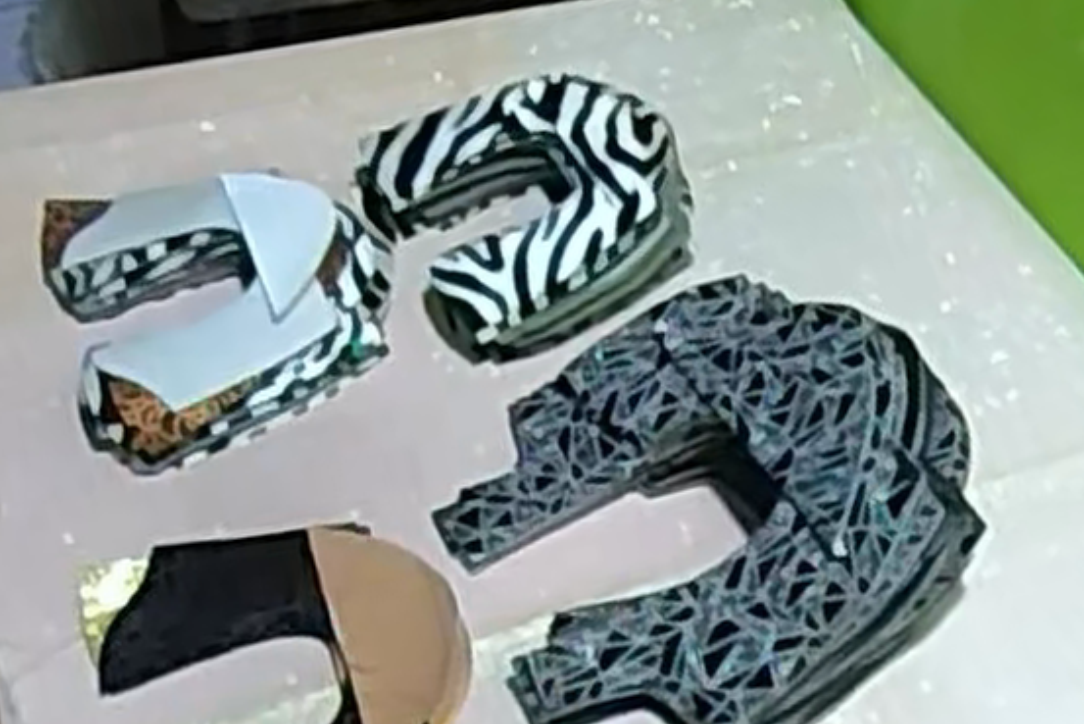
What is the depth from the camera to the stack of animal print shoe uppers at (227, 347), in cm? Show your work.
Edge pixels: (44, 280), (391, 280)
Physical size across the view ≈ 17.4 cm
Size in pixels = 391 − 44 = 347 px
Focal length ≈ 1560 px
Depth = focal length × physical size ÷ size in pixels = 1560 × 17.4 ÷ 347 = 78.2 cm
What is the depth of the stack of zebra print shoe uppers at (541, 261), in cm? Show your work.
Edge pixels: (377, 233), (668, 122)
Physical size across the view ≈ 16.8 cm
Size in pixels = √((668 − 377)² + (233 − 122)²) = 311 px
Depth = focal length × physical size ÷ size in pixels = 1560 × 16.8 ÷ 311 = 84.3 cm
